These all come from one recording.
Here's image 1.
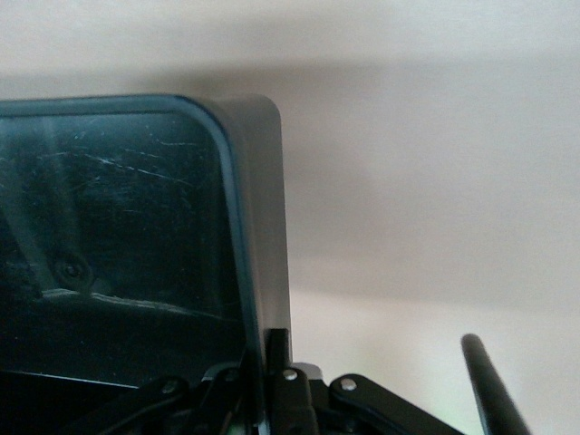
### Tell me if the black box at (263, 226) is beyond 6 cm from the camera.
yes

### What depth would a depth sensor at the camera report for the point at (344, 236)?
approximately 39.9 cm

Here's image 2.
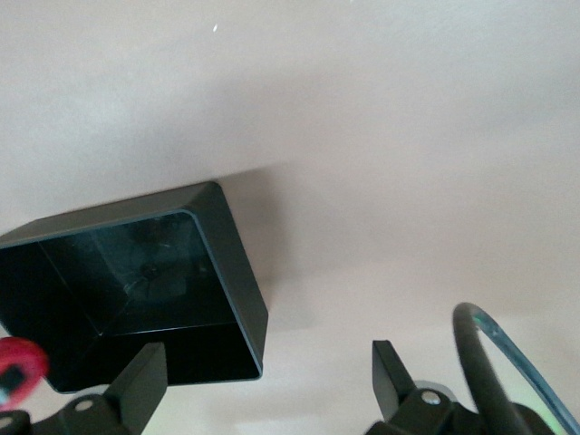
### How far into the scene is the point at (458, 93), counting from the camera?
approximately 34.8 cm

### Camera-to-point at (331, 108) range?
approximately 37.1 cm

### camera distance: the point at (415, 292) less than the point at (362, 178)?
no

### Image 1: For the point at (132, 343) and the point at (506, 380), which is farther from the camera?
the point at (506, 380)

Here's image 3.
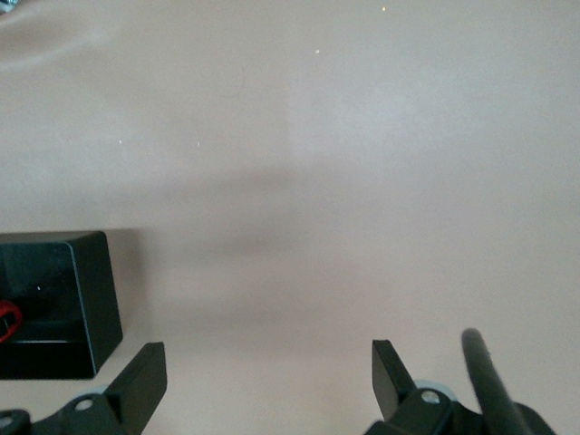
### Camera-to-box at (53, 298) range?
approximately 65.9 cm

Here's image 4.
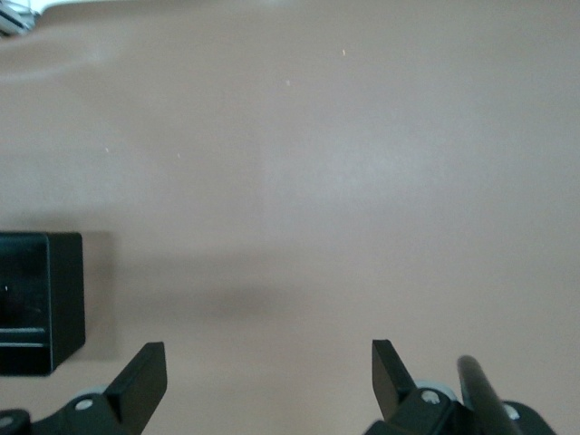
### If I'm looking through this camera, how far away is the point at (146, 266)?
approximately 66.0 cm

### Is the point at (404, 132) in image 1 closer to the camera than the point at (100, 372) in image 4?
yes

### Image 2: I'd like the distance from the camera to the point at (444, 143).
approximately 37.1 cm

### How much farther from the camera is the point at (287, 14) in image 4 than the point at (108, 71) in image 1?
27.1 cm

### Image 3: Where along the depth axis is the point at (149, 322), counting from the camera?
approximately 66.3 cm

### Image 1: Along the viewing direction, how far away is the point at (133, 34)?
approximately 33.0 cm

